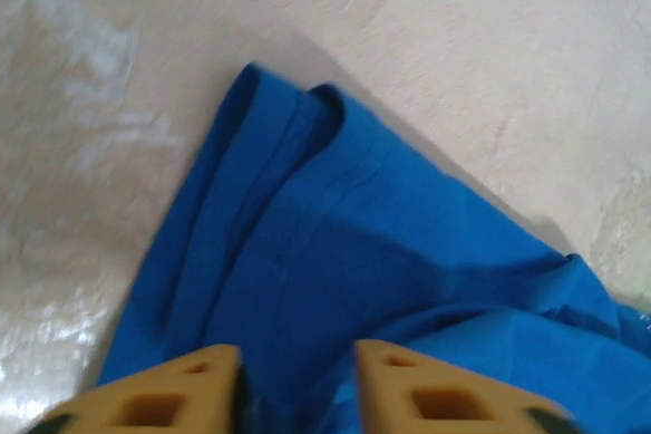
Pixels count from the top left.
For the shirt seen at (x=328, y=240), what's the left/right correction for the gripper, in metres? Around 0.010 m to the right.
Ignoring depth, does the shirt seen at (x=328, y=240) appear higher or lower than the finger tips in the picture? In the picture, the shirt seen at (x=328, y=240) appears higher than the finger tips.
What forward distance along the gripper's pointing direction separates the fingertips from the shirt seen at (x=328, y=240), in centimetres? About 4.3 cm along the axis.
